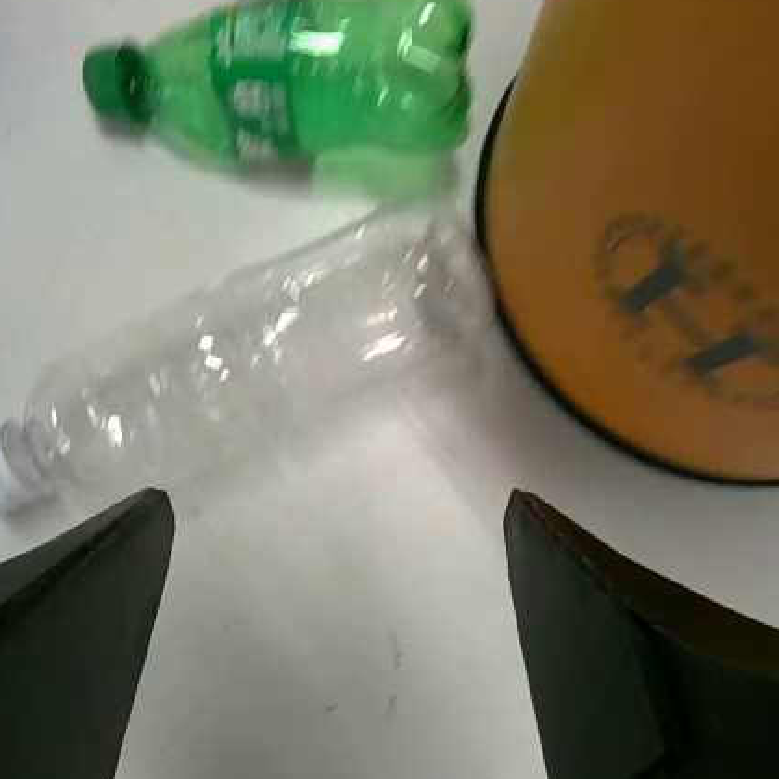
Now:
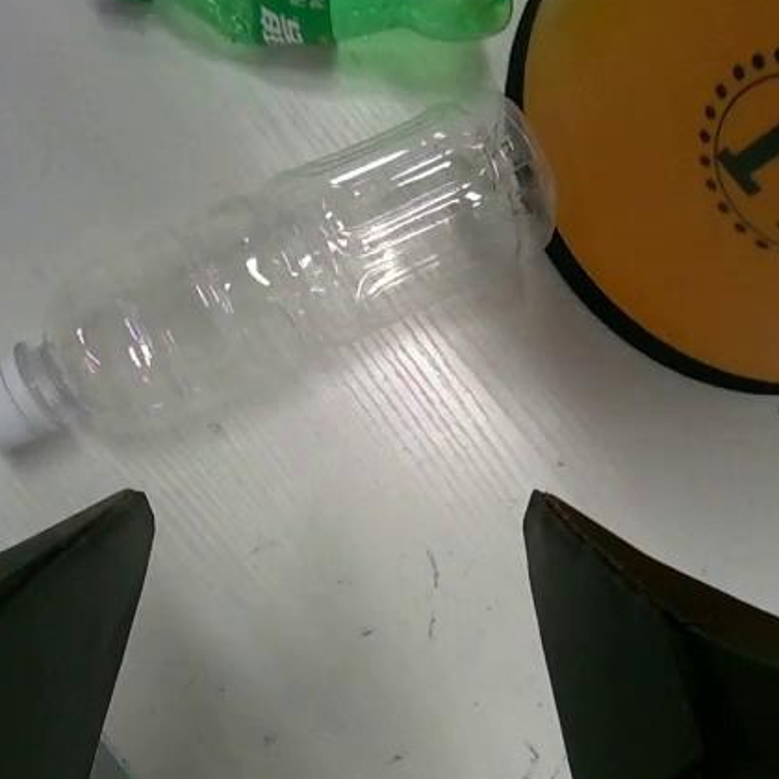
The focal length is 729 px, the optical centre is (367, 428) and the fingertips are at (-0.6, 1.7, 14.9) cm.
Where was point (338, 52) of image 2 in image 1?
[316, 165]
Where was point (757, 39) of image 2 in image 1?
[620, 205]
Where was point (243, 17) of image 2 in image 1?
[225, 139]
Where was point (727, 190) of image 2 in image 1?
[625, 321]
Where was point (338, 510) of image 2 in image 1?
[305, 588]
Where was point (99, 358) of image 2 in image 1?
[72, 438]
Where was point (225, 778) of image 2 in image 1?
out of view
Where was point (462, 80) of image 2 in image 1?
[432, 188]
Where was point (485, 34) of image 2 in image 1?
[448, 148]
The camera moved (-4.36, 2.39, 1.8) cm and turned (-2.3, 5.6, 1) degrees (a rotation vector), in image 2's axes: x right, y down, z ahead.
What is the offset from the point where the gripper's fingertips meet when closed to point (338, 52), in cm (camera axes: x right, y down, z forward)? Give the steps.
Same point in image 1: (316, 165)
Lens distortion: small
With the camera's turn undone = (316, 165) rotated by (2.3, -5.6, -1) degrees = (237, 130)
Parallax in x = 237 - 338 = -101 px
Pixels from centre = 237 - 367 = -130 px
Depth = (focal length * move right - pixels from centre * move ahead) / parallax = (729 * (-4.36) - (-130) * 1.8) / (-101) = (-3178.44 - (-234)) / (-101) = -2944.44 / (-101) = 29.2 cm
Right of the camera = (x - centre x) * depth / focal length = (338 - 367) * 29.2 / 729 = -1.2 cm
Down from the camera = (y - centre y) * depth / focal length = (52 - 428) * 29.2 / 729 = -15.1 cm
From the fingertips = (right, down, depth) - fingertips = (-1.2, -15.1, 29.2) - (-0.6, 1.7, 14.9) = (-0.6, -16.8, 14.3) cm
Between the fingers? no
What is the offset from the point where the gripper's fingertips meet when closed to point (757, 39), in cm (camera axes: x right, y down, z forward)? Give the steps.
Same point in image 1: (620, 205)
Lens distortion: small
With the camera's turn undone = (620, 205) rotated by (2.3, -5.6, -1) degrees = (541, 176)
Parallax in x = 541 - 757 = -216 px
Pixels from centre = 541 - 367 = 174 px
Depth = (focal length * move right - pixels from centre * move ahead) / parallax = (729 * (-4.36) - 174 * 1.8) / (-216) = (-3178.44 - 313.2) / (-216) = -3491.64 / (-216) = 16.2 cm
Right of the camera ~ 8.8 cm
Down from the camera ~ -8.8 cm
From the fingertips = (right, down, depth) - fingertips = (8.8, -8.8, 16.2) - (-0.6, 1.7, 14.9) = (9.4, -10.5, 1.3) cm
Between the fingers? no
